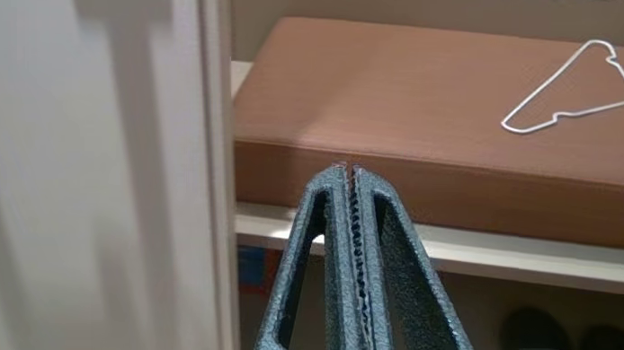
Query: what depth is the surface at [382, 92] at
Report lengths in cm. Digits only.
Result: 77.6
Query: Taking the surface at [4, 5] as the reference, how far behind it is the surface at [262, 89] in depth, in cm? Digits only.
Result: 31.6
Query: What's the camera depth reading for the surface at [9, 104], in cm? Digits only.
Result: 49.2
Query: From this vantage point, how far off is the surface at [57, 123], in cm? Digits only.
Result: 49.8
